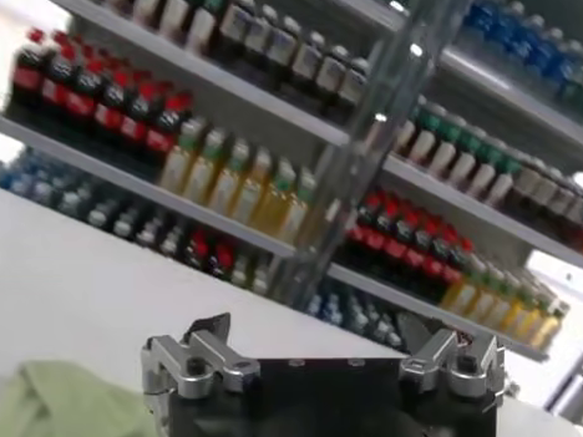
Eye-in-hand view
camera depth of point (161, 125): 1.093 m
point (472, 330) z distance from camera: 1.329 m
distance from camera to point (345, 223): 1.092 m
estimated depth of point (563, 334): 1.936 m
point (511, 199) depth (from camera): 1.296 m
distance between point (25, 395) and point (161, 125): 0.875 m
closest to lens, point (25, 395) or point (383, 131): point (25, 395)
